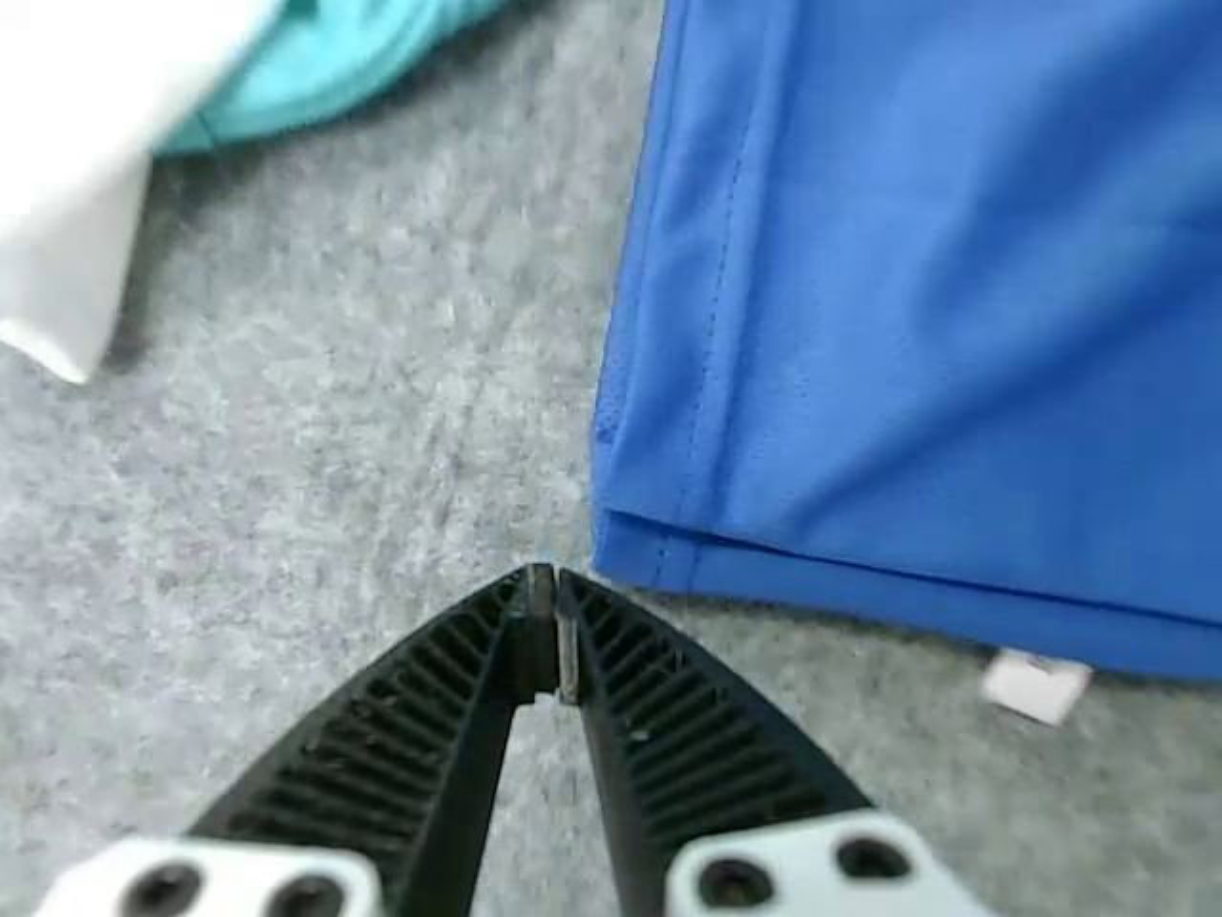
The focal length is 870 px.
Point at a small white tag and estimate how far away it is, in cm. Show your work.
Location: (1037, 686)
Edges: (986, 668), (1078, 698)
Span in pixels = √((1078 - 986)² + (698 - 668)²) = 97 px
Real span ≈ 1.6 cm
Distance from the camera = focal length · real span / span in pixels = 870 · 1.6 / 97 = 14.4 cm
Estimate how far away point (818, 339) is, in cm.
13.6
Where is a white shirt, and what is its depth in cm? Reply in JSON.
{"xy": [94, 132], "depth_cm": 12.7}
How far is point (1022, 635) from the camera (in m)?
0.14
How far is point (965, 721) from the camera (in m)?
0.15
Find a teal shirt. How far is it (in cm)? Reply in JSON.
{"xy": [327, 60], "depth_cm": 13.5}
